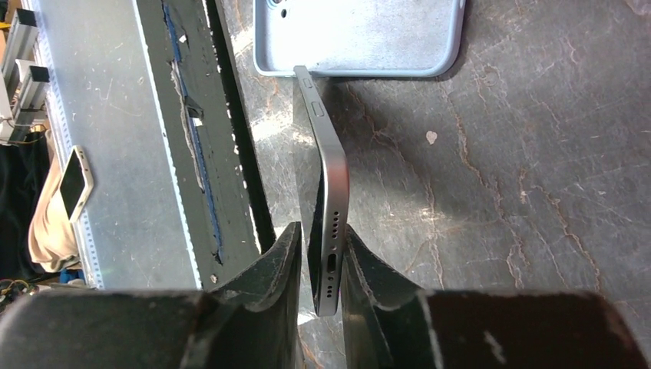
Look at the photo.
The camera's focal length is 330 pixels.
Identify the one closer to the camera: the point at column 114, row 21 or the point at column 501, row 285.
The point at column 501, row 285
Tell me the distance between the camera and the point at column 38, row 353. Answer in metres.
Approximately 0.031 m
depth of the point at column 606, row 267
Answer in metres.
Approximately 0.145 m
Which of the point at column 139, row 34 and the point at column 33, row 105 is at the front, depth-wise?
The point at column 139, row 34
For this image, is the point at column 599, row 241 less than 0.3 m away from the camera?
Yes
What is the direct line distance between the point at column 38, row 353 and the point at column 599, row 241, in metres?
Approximately 0.188 m
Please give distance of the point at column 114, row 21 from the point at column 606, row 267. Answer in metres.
Approximately 0.531 m
